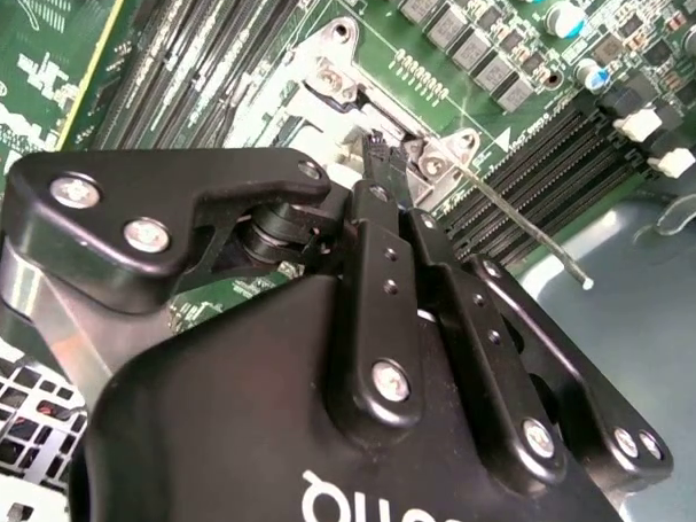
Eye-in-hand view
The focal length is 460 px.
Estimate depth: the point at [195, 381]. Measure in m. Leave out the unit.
0.062
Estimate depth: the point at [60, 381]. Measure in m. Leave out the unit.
0.263
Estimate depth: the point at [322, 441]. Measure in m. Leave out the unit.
0.064
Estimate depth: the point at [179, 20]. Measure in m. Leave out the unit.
0.137
